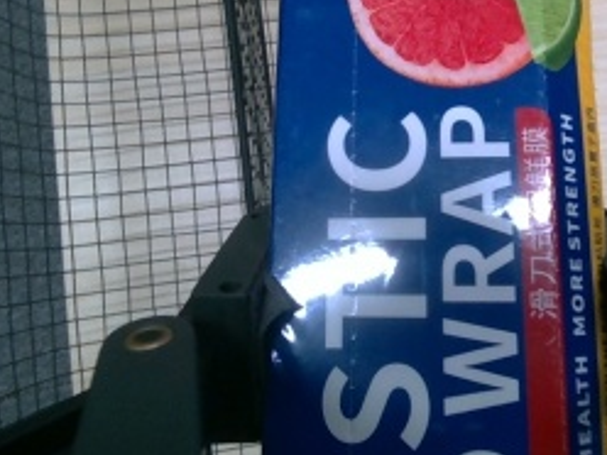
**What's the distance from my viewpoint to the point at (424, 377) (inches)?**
That's 2.9 in.

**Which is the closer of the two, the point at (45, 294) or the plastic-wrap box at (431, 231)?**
The plastic-wrap box at (431, 231), it seems.

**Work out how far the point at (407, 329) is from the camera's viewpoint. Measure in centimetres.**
I'd estimate 7.6 cm.

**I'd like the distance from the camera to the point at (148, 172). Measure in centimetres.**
34.3 cm, roughly.

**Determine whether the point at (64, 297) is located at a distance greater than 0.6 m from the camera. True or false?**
False.

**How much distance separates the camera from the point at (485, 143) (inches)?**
3.1 in.

